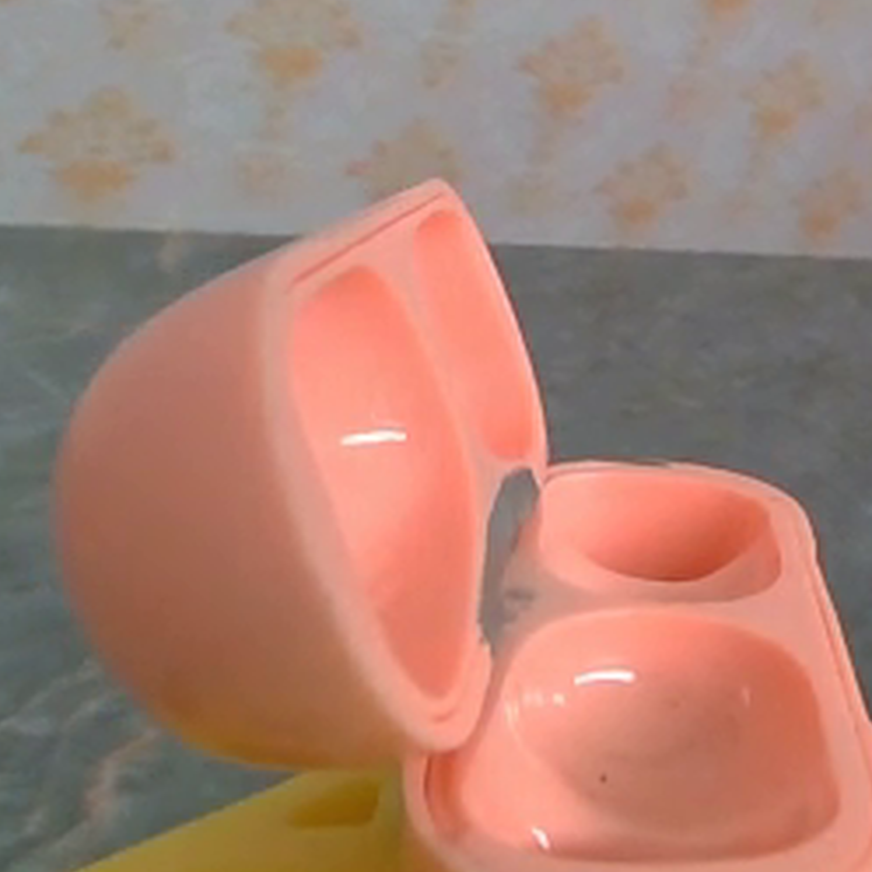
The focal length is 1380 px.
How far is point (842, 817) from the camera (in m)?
0.06
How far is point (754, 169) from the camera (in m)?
0.77
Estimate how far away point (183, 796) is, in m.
0.36
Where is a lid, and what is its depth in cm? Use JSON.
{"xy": [292, 450], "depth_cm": 5.8}
